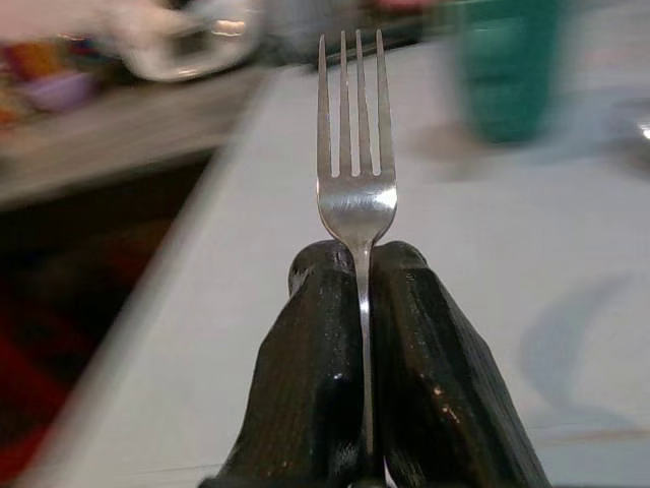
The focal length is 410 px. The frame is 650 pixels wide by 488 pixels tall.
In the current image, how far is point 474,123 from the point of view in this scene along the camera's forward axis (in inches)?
10.11

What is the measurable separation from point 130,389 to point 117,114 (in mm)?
697

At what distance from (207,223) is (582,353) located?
0.763 ft

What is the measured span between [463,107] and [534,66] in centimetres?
4.3

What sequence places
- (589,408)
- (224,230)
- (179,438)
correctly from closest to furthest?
(589,408) < (179,438) < (224,230)

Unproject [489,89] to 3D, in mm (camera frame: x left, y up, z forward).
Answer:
(-94, 86, 238)

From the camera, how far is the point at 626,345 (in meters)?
0.14

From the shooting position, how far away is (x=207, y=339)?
0.631 ft

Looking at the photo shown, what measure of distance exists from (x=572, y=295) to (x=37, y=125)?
956 millimetres

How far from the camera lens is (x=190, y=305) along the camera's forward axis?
8.54 inches

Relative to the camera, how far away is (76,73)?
965 millimetres

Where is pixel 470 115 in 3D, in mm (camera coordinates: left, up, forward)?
(-89, 75, 254)

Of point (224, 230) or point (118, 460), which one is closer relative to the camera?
point (118, 460)

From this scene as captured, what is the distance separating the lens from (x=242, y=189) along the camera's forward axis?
1.068ft

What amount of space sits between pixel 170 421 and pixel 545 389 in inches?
5.35

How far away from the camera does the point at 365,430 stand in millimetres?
68

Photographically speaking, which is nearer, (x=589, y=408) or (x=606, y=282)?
(x=589, y=408)

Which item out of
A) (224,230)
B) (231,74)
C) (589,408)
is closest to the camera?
(589,408)

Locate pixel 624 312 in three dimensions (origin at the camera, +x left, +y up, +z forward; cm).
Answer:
(-11.2, -2.8, 15.4)

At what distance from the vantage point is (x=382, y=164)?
0.12 meters

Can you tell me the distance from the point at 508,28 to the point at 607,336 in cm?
16.4

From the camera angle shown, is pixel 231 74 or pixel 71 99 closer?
pixel 231 74

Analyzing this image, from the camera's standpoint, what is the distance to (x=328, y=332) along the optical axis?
6.5 centimetres
